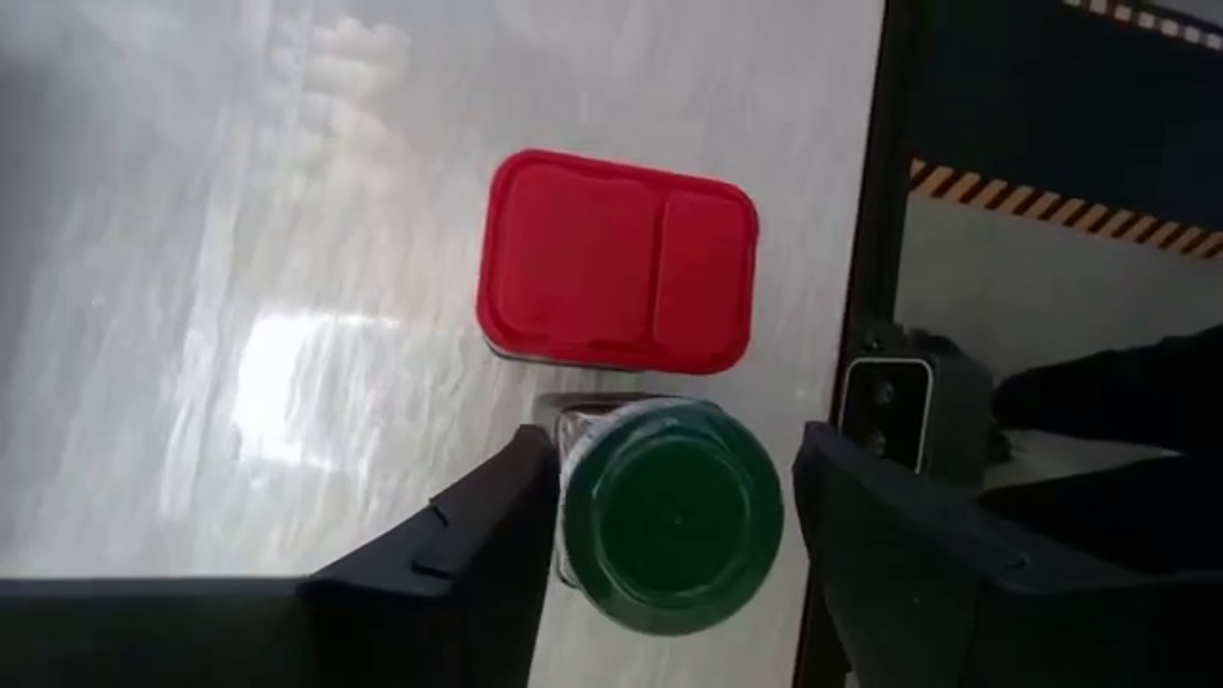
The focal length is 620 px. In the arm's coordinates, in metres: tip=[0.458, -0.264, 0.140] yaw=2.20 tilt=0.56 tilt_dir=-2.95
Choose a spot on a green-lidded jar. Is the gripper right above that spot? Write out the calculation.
Green-lidded jar: at (673, 488)
Where the gripper would land: (673, 457)
Gap right in the image ~ 0.000 m
Gap up in the image ~ -0.005 m
Image right, in the arm's axes = (cos(yaw), sin(yaw)) = (cos(2.20), sin(2.20)) = (-0.589, 0.808)
Image up, in the arm's axes = (-sin(yaw), cos(yaw)) = (-0.808, -0.589)
Move = gap right * image right + gap up * image up = 0.000 * (-0.589, 0.808) + (-0.005) * (-0.808, -0.589) = (0.004, 0.003) m
Target = tip + move = (0.458, -0.264) + (0.004, 0.003) = (0.462, -0.261) m
Length of the move = sqrt(0.004**2 + 0.003**2) = 0.005 m
Lined up (within 0.02 m)? 0.005 < 0.02, so yes
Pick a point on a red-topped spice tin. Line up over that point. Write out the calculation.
Red-topped spice tin: at (618, 268)
Where the gripper would land: (673, 457)
Gap right in the image ~ -0.005 m
Gap up in the image ~ 0.041 m
Image right, in the arm's axes = (cos(yaw), sin(yaw)) = (cos(2.20), sin(2.20)) = (-0.589, 0.808)
Image up, in the arm's axes = (-sin(yaw), cos(yaw)) = (-0.808, -0.589)
Move = gap right * image right + gap up * image up = -0.005 * (-0.589, 0.808) + 0.041 * (-0.808, -0.589) = (-0.030, -0.028) m
Target = tip + move = (0.458, -0.264) + (-0.030, -0.028) = (0.428, -0.292) m
Length of the move = sqrt((-0.030)**2 + (-0.028)**2) = 0.041 m
Lined up before the move (within 0.02 m)? 0.041 >= 0.02, so no
